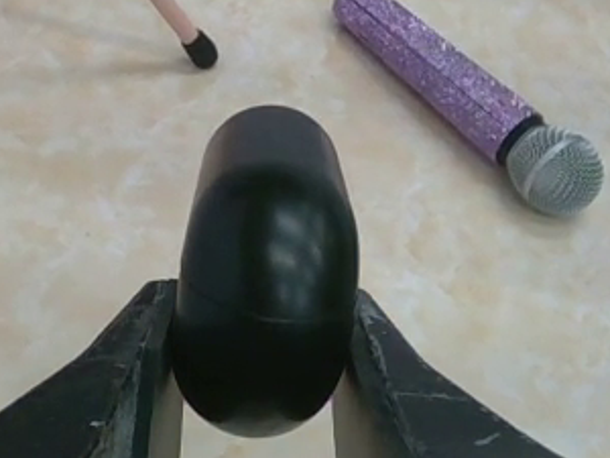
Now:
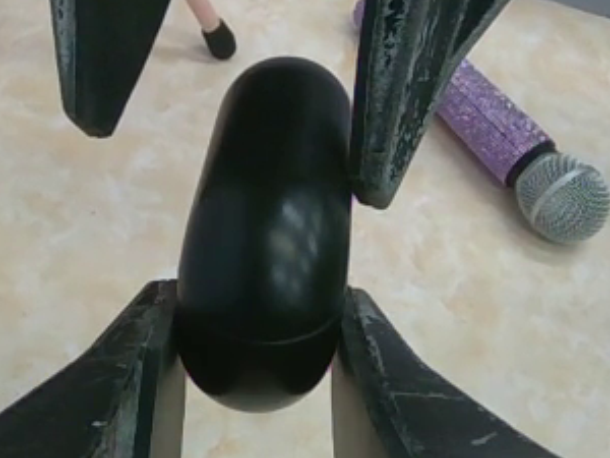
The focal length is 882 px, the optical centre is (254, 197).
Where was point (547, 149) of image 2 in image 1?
[535, 123]
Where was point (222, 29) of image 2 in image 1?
[202, 39]
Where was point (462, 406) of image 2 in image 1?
on the gripper
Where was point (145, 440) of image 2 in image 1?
on the gripper
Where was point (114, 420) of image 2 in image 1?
on the gripper
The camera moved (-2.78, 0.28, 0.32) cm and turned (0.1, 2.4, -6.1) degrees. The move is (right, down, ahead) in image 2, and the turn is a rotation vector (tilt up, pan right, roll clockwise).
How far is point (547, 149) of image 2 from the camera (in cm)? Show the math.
In image 1: (535, 123)
Lens distortion: small
With the camera's turn undone = (535, 123) rotated by (-0.1, -2.4, 6.1) degrees = (501, 153)
Parallax in x = 501 − 547 = -46 px
Pixels from centre = 501 − 254 = 247 px
Depth = (focal length × move right − pixels from centre × move ahead) / parallax = (882 × (-2.78) − 247 × 0.32) / (-46) = (-2451.96 − 79.04) / (-46) = -2531 / (-46) = 55.0 cm
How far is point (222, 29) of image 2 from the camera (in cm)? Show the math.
In image 1: (202, 39)
Lens distortion: small
With the camera's turn undone = (202, 39) rotated by (-0.1, -2.4, 6.1) degrees = (182, 34)
Parallax in x = 182 − 222 = -40 px
Pixels from centre = 182 − 254 = -72 px
Depth = (focal length × move right − pixels from centre × move ahead) / parallax = (882 × (-2.78) − (-72) × 0.32) / (-40) = (-2451.96 − (-23.04)) / (-40) = -2428.92 / (-40) = 60.7 cm
